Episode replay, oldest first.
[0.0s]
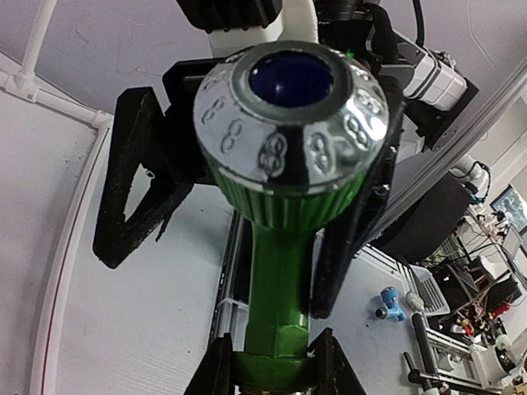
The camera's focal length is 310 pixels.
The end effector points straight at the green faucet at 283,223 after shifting 0.1 cm right and 4.5 cm up.
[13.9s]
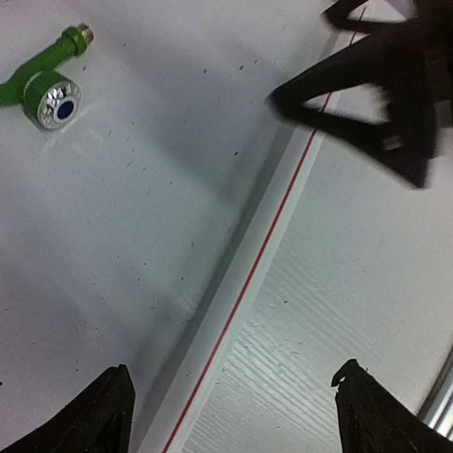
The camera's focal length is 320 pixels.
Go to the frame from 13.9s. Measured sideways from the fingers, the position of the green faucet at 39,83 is 15.4 cm left.
